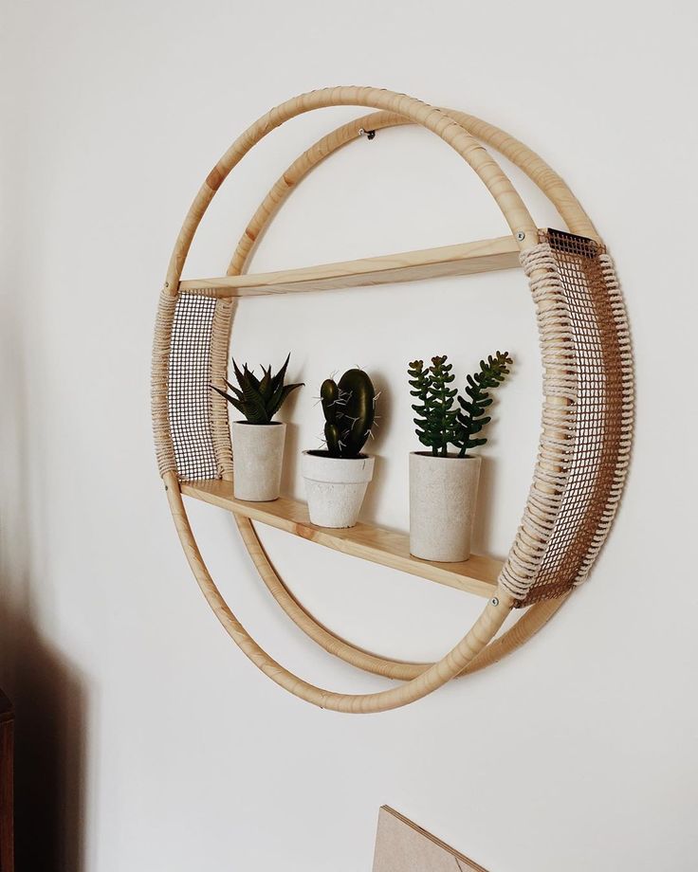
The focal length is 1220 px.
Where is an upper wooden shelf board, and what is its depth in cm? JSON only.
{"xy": [367, 270], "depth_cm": 107.3}
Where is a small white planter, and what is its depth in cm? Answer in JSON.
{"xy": [442, 505], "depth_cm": 106.4}
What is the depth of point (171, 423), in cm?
138.2
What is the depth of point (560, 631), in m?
1.071
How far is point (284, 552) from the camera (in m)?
1.362
